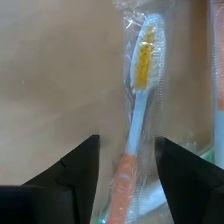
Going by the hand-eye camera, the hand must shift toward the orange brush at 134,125 up.
